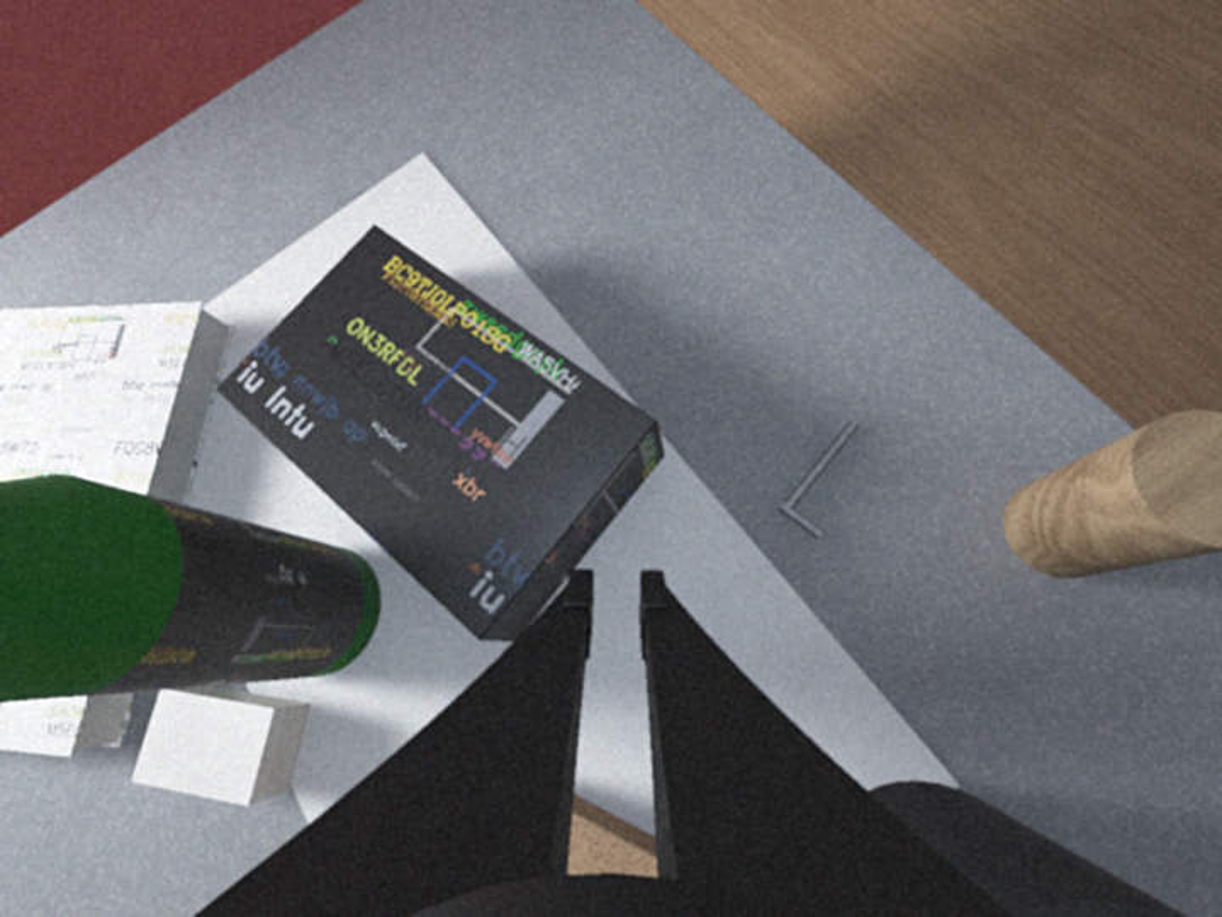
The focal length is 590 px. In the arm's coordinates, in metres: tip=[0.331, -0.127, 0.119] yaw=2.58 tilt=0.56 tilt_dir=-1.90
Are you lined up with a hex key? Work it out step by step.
Hex key: at (812, 479)
Where the gripper would land: (654, 616)
Error right in the image: about 0.070 m
Error up in the image: about 0.058 m
Image right, in the arm's axes = (cos(yaw), sin(yaw)) = (cos(2.58), sin(2.58)) = (-0.846, 0.533)
Image up, in the arm's axes = (-sin(yaw), cos(yaw)) = (-0.533, -0.846)
Move = error right * image right + error up * image up = 0.070 * (-0.846, 0.533) + 0.058 * (-0.533, -0.846) = (-0.090, -0.012) m
Target = tip + move = (0.331, -0.127) + (-0.090, -0.012) = (0.241, -0.139) m
Distance to move = sqrt((-0.090)^2 + (-0.012)^2) = 0.091 m
Lined up (within 0.02 m)? 0.091 >= 0.02, so no
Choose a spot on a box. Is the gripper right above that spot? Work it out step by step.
Box: at (445, 432)
Where the gripper would land: (654, 616)
Error right in the image: about -0.083 m
Error up in the image: about 0.072 m
Image right, in the arm's axes = (cos(yaw), sin(yaw)) = (cos(2.58), sin(2.58)) = (-0.846, 0.533)
Image up, in the arm's axes = (-sin(yaw), cos(yaw)) = (-0.533, -0.846)
Move = error right * image right + error up * image up = -0.083 * (-0.846, 0.533) + 0.072 * (-0.533, -0.846) = (0.032, -0.105) m
Target = tip + move = (0.331, -0.127) + (0.032, -0.105) = (0.363, -0.232) m
Distance to move = sqrt(0.032^2 + (-0.105)^2) = 0.110 m
Lined up (within 0.02 m)? 0.110 >= 0.02, so no
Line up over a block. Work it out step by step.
Block: at (223, 744)
Where the gripper would land: (654, 616)
Error right in the image: about -0.177 m
Error up in the image: about -0.053 m
Image right, in the arm's axes = (cos(yaw), sin(yaw)) = (cos(2.58), sin(2.58)) = (-0.846, 0.533)
Image up, in the arm's axes = (-sin(yaw), cos(yaw)) = (-0.533, -0.846)
Move = error right * image right + error up * image up = -0.177 * (-0.846, 0.533) + (-0.053) * (-0.533, -0.846) = (0.178, -0.050) m
Target = tip + move = (0.331, -0.127) + (0.178, -0.050) = (0.509, -0.177) m
Distance to move = sqrt(0.178^2 + (-0.050)^2) = 0.185 m
Lined up before the move (within 0.02 m)? 0.185 >= 0.02, so no
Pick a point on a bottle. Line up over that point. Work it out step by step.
Bottle: at (165, 595)
Where the gripper would land: (654, 616)
Error right in the image: about -0.128 m
Error up in the image: about 0.000 m
Image right, in the arm's axes = (cos(yaw), sin(yaw)) = (cos(2.58), sin(2.58)) = (-0.846, 0.533)
Image up, in the arm's axes = (-sin(yaw), cos(yaw)) = (-0.533, -0.846)
Move = error right * image right + error up * image up = -0.128 * (-0.846, 0.533) + 0.000 * (-0.533, -0.846) = (0.108, -0.068) m
Target = tip + move = (0.331, -0.127) + (0.108, -0.068) = (0.439, -0.195) m
Distance to move = sqrt(0.108^2 + (-0.068)^2) = 0.128 m
Lined up before the move (within 0.02 m)? 0.128 >= 0.02, so no
